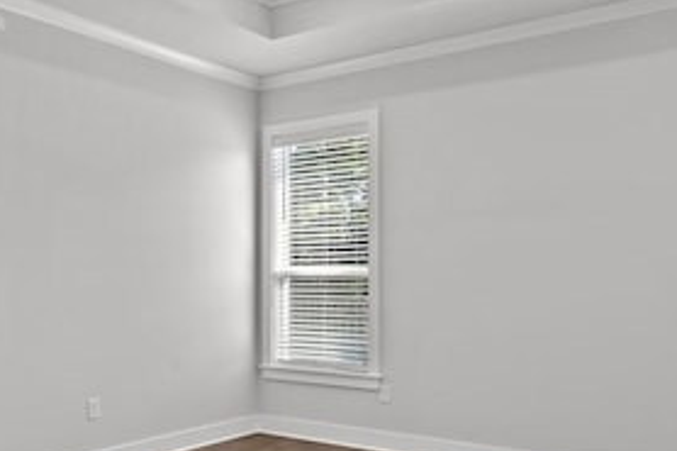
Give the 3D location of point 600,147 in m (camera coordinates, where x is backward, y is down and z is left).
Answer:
(-4.71, -0.45, -1.52)

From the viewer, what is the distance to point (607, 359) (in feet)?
15.1

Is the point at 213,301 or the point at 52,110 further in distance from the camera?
the point at 213,301

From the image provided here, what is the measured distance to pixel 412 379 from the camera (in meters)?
5.36

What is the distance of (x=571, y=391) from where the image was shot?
4.71 meters

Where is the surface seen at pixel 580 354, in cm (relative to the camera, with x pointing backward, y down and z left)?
(-469, 77, -142)

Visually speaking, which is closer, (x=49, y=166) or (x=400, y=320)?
(x=49, y=166)

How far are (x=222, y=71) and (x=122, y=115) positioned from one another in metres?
1.03

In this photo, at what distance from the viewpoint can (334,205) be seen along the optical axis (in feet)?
19.2

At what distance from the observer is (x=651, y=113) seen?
4.55m

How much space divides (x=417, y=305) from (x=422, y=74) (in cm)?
157

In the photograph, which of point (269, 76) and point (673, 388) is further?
point (269, 76)

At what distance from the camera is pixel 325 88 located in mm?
5893

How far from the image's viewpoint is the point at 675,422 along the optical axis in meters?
4.37

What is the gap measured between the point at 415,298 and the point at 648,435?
5.50 ft

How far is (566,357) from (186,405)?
2.57 m

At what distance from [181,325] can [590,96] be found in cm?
304

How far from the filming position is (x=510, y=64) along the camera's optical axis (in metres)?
5.06

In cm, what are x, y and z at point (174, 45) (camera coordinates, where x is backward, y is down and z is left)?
(-523, -119, 110)

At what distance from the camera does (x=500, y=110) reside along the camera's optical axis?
5.08m

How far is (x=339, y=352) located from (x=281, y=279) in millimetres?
770
